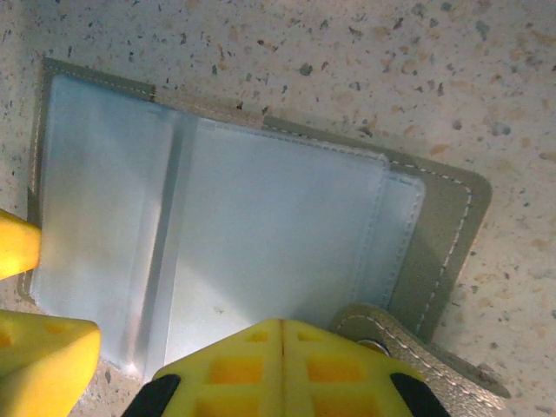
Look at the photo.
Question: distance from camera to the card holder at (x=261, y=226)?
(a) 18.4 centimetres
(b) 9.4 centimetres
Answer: b

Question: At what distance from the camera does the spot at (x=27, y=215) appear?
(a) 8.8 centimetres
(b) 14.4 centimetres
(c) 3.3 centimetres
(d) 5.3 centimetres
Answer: b

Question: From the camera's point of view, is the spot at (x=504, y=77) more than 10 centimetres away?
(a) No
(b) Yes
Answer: a

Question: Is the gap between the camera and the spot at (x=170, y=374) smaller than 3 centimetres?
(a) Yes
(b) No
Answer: b

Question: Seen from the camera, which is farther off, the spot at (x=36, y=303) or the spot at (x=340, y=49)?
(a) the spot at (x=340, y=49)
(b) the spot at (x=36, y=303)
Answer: b

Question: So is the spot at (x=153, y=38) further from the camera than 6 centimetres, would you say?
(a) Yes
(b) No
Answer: a

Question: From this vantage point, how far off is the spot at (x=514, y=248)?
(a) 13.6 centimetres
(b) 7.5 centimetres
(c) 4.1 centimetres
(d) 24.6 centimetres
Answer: b

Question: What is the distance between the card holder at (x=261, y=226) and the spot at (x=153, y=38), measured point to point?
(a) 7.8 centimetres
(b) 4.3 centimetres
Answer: a

